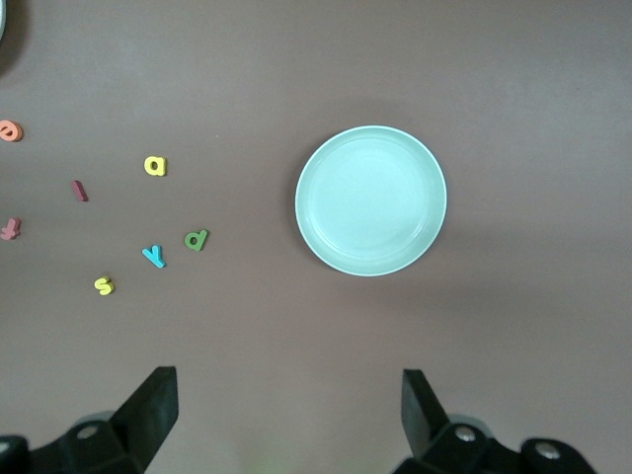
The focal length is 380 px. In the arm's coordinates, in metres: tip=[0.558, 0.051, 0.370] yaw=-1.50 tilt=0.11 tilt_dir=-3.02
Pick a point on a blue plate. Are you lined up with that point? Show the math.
Blue plate: at (371, 197)
Spot straight below the gripper: (305, 223)
Gap right in the image ≈ 0.089 m
Gap up in the image ≈ 0.032 m
Image right, in the arm's axes = (cos(yaw), sin(yaw)) = (cos(-1.50), sin(-1.50)) = (0.071, -0.997)
Image up, in the arm's axes = (-sin(yaw), cos(yaw)) = (0.997, 0.071)
Move = gap right × image right + gap up × image up = 0.089 × (0.071, -0.997) + 0.032 × (0.997, 0.071) = (0.038, -0.086) m
Goal = tip + move = (0.558, 0.051) + (0.038, -0.086) = (0.596, -0.035) m
Distance to move = √(0.038² + (-0.086)²) = 0.094 m
Lined up (within 0.02 m)? 0.094 ≥ 0.02, so no
